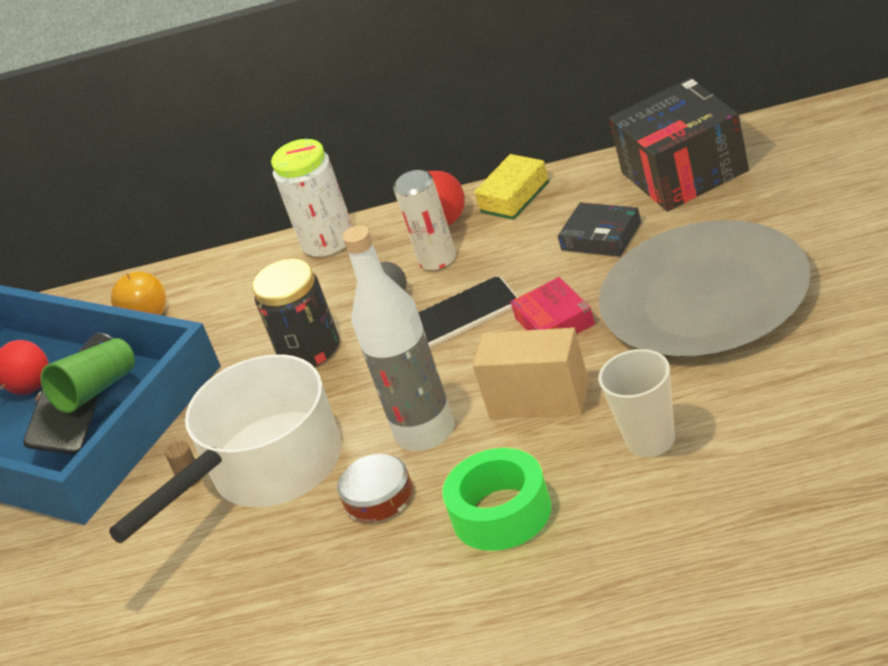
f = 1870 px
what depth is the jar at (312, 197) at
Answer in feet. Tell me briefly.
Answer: The camera is 8.3 ft from the jar at (312, 197).
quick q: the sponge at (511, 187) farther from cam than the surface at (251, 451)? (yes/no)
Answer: Yes
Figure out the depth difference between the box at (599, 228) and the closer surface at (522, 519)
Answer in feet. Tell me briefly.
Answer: It's 1.3 ft farther away.
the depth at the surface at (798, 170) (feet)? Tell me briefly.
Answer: The surface at (798, 170) sits about 8.1 ft away.
